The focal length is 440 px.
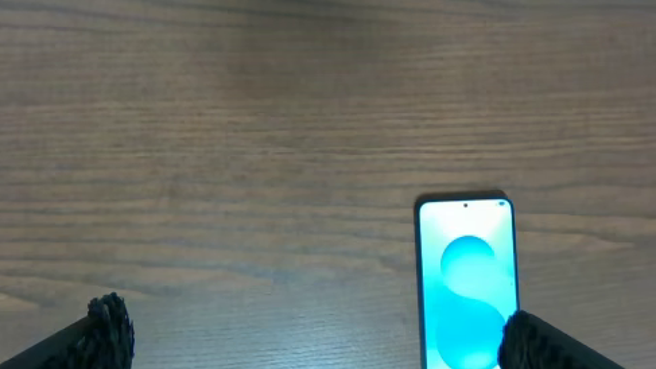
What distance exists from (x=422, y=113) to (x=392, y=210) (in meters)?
0.078

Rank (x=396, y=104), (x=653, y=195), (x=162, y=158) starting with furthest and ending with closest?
(x=653, y=195), (x=396, y=104), (x=162, y=158)

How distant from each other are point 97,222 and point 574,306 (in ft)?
1.193

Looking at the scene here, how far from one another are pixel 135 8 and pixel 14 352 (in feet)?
0.835

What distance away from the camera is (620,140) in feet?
1.181

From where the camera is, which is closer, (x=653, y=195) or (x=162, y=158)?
(x=162, y=158)

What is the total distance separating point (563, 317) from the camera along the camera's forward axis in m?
0.344

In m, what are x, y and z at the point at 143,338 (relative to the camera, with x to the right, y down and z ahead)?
(-0.129, 0.108, 0.301)

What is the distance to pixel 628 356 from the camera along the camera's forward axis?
0.349 m

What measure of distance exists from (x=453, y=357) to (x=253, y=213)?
17.9 centimetres

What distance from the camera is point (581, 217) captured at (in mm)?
351

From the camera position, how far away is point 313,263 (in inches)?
12.61

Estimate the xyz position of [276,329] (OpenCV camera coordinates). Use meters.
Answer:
(-0.037, 0.104, 0.314)

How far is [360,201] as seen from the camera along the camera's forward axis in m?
0.328

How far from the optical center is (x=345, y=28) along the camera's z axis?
33.5cm

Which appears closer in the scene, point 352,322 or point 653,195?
point 352,322

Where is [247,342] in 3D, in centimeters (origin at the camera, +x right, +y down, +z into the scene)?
(-5.8, 11.3, 31.1)

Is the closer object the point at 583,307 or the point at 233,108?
the point at 233,108

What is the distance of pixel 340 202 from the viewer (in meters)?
0.326

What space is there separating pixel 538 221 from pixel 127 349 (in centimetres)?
32.4

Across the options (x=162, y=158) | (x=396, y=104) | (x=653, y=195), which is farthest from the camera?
(x=653, y=195)

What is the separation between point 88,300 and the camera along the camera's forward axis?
298 mm

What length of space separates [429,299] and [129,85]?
26.6cm
